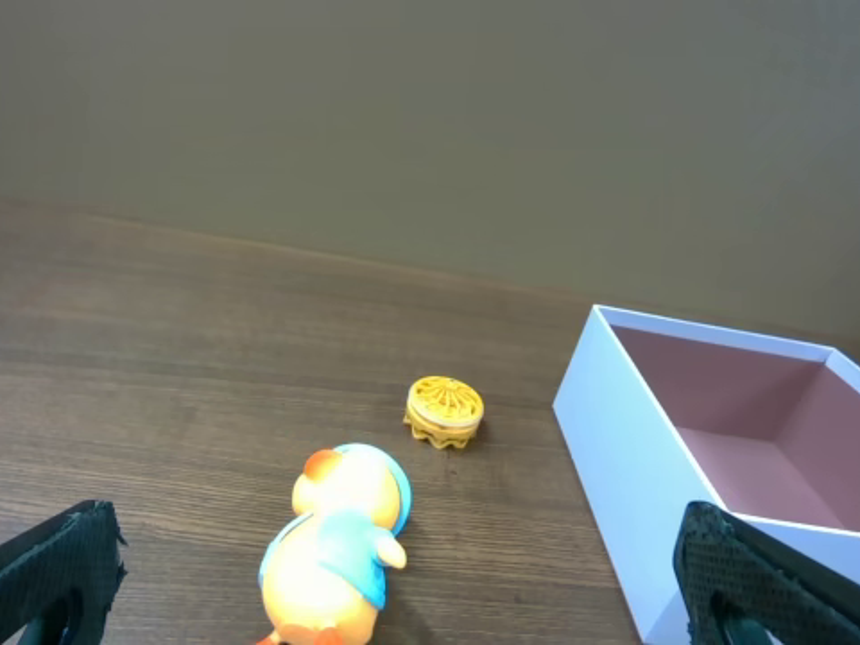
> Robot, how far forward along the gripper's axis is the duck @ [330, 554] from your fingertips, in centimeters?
It's 9.9 centimeters.
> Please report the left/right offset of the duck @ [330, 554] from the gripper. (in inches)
Roughly 1.1 inches left.
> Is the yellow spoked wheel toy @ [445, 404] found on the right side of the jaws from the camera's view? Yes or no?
yes
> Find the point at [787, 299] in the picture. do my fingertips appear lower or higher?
In the picture, the fingertips appear lower than the point at [787, 299].
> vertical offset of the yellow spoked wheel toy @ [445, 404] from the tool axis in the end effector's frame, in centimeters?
Move 14.4 centimeters down.
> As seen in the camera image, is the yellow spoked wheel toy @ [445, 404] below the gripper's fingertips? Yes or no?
No.
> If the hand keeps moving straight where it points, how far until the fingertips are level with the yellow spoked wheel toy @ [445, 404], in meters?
Around 0.251 meters to go.
